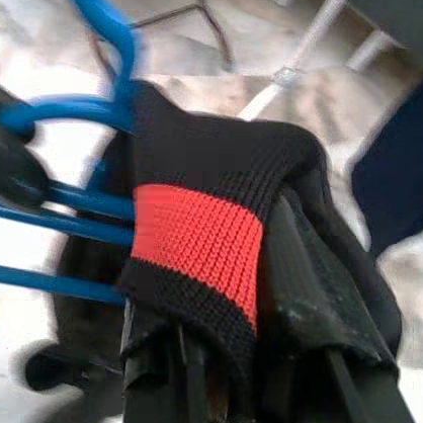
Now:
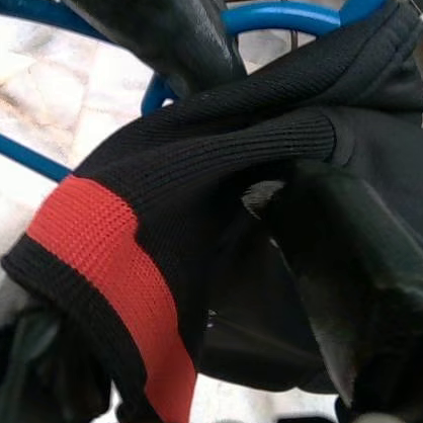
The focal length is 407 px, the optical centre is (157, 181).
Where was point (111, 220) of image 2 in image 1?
moved
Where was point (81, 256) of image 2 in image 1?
moved
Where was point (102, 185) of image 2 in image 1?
moved
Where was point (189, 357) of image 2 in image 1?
on the gripper
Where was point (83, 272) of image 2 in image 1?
moved
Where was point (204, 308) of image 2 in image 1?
on the gripper
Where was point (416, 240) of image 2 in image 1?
on the gripper
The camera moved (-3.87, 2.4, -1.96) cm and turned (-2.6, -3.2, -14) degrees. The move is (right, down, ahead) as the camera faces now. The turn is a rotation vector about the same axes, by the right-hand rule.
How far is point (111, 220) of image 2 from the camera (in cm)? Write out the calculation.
In image 1: it moved, so can't triangulate
Depth ≈ 6.4 cm
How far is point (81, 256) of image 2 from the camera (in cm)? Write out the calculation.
In image 1: it moved, so can't triangulate
Depth ≈ 6.0 cm
